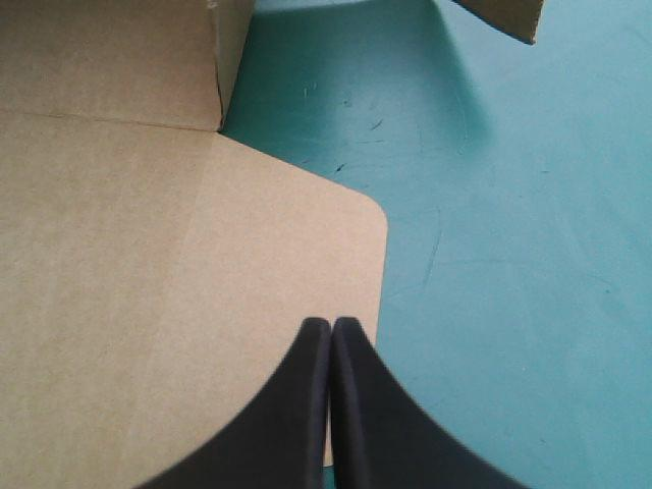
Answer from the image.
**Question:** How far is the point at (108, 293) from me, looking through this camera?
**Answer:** 9.2 inches

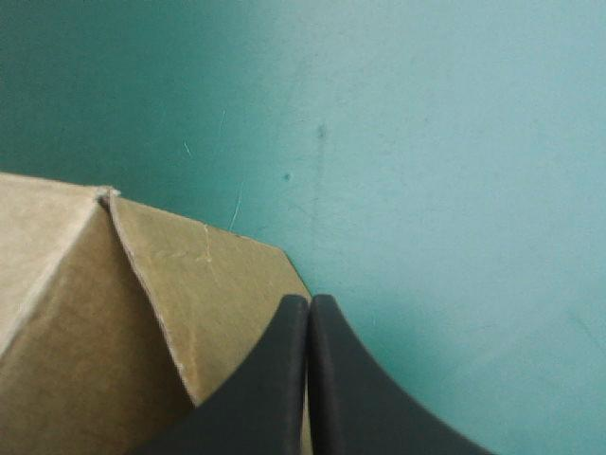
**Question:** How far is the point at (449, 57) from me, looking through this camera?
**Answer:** 12.0 inches

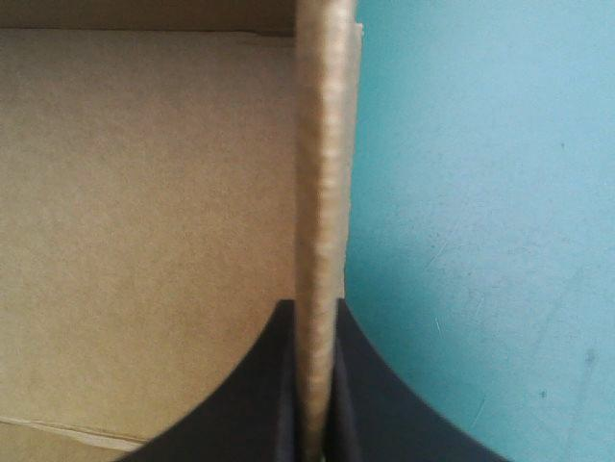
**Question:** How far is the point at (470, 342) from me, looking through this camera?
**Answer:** 13.0 inches

